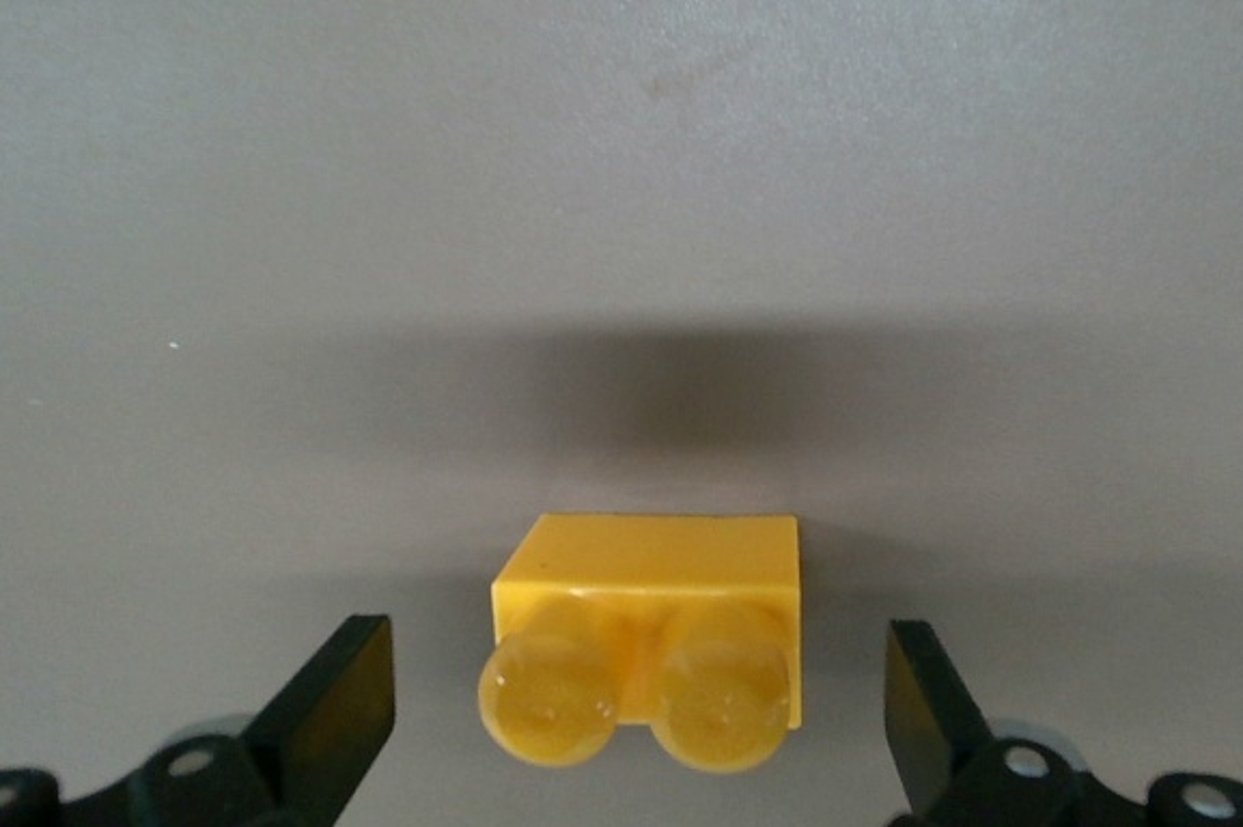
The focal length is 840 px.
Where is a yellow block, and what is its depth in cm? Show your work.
Position in the image: (658, 623)
Endpoints: (498, 642), (800, 642)
Size in pixels = 800 - 498 = 302 px
Actual size ~ 5.8 cm
Depth = focal length * actual size / size in pixels = 840 * 5.8 / 302 = 16.1 cm
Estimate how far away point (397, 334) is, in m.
0.198
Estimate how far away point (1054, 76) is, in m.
0.177
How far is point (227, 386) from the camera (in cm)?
20.4
